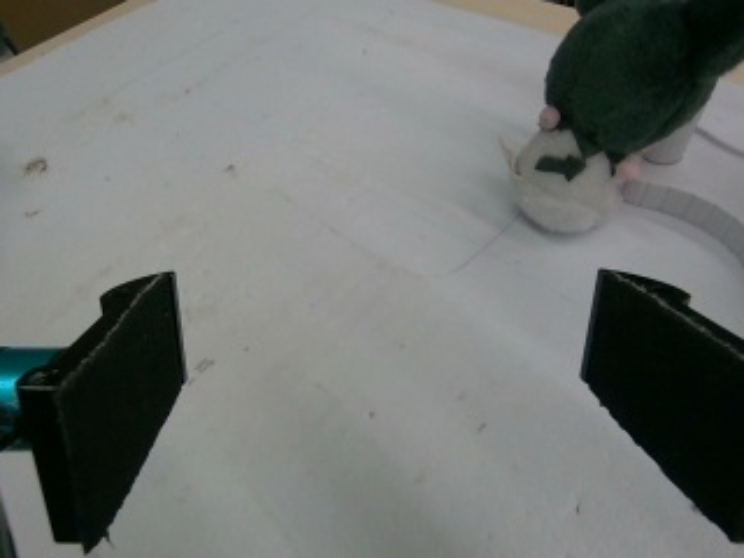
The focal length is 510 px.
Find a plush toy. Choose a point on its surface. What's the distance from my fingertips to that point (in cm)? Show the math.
Where the fingertips would meet: at (369, 307), depth ≈ 11.2 cm
Plush toy: at (647, 52), depth ≈ 19.0 cm
Forward = object depth - fingertip depth = 19.0 - 11.2 = 7.8 cm
Right of the fingertips ≈ 11.2 cm
Down from the fingertips ≈ -9.2 cm
Total distance = √(forward² + right² + down²) = √(7.8² + 11.2² + (-9.2)²) = 16.5 cm
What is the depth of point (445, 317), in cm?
23.5
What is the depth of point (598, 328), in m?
0.096
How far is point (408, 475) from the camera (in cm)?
19.2
